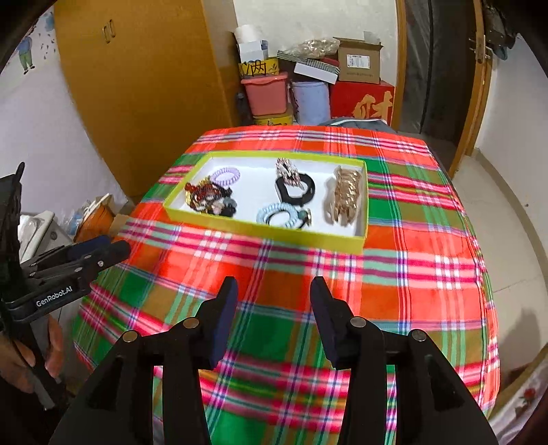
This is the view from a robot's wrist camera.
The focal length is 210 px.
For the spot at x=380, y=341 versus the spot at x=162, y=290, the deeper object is the spot at x=162, y=290.
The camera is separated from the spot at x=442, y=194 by 26.7cm.
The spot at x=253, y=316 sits 20.2cm from the camera.
